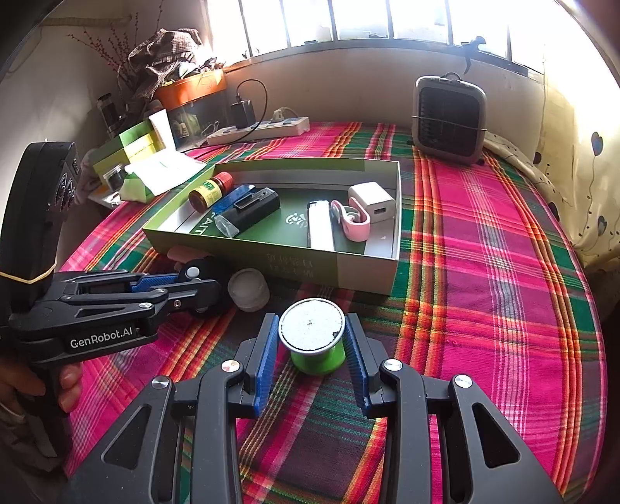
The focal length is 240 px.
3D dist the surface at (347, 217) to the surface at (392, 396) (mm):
154
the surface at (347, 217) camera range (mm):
198
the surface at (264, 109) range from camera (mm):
615
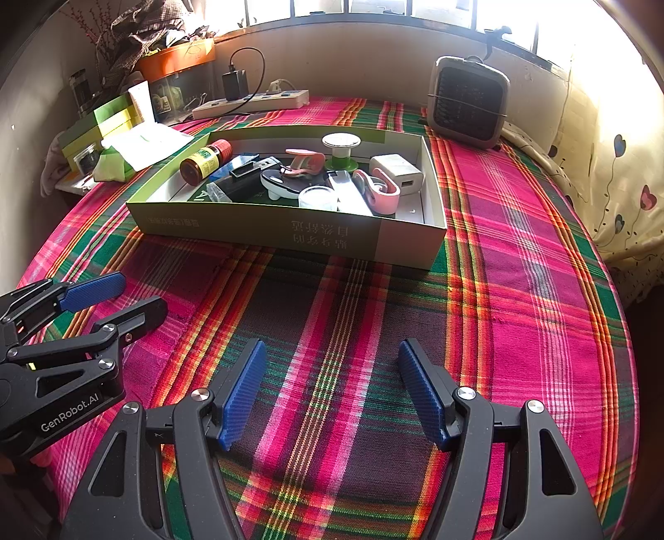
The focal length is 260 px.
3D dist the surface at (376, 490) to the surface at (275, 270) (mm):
135
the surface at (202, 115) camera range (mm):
425
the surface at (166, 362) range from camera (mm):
119
